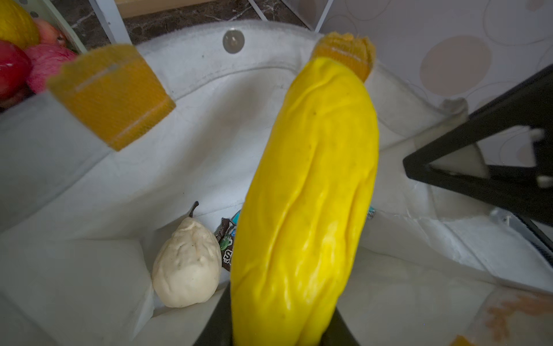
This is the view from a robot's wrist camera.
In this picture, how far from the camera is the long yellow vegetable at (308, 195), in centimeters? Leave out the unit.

6.3

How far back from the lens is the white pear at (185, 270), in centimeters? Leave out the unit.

19.2

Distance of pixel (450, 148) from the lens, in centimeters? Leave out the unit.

11.4

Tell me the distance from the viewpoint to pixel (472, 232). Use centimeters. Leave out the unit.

12.8

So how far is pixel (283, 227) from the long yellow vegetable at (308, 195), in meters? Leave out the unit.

0.013

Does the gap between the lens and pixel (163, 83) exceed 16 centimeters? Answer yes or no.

no

